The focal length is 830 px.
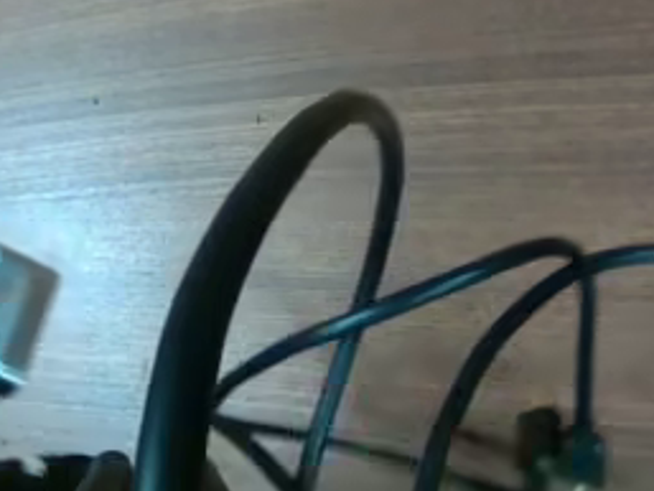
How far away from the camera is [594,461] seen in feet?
1.226

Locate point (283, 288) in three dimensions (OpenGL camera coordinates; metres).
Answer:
(-0.023, -0.021, -0.421)

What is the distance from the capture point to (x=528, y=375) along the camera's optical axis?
15.18 inches

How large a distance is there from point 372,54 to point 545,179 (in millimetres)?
104

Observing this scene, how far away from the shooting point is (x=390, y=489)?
393mm

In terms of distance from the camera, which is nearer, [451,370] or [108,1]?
[451,370]

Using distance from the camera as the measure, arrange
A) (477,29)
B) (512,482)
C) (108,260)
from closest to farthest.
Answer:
1. (512,482)
2. (477,29)
3. (108,260)

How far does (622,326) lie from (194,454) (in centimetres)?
33.2

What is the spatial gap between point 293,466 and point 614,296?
16.1cm

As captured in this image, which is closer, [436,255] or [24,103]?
[436,255]

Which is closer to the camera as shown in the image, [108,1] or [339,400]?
[339,400]

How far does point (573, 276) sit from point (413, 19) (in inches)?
5.71

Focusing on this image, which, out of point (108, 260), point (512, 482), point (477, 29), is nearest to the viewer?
point (512, 482)

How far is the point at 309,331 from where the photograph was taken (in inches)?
16.06

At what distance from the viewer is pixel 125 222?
0.450 metres

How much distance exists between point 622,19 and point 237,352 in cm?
23.7

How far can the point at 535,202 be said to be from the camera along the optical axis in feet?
1.299

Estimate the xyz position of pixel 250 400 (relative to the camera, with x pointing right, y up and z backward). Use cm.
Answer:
(-3.9, -7.7, -41.6)

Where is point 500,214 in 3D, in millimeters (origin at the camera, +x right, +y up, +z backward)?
(76, 15, -399)

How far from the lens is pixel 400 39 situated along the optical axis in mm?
424

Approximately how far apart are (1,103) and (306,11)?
20.1 cm

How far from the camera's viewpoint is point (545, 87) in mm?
402

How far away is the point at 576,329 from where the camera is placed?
1.260ft
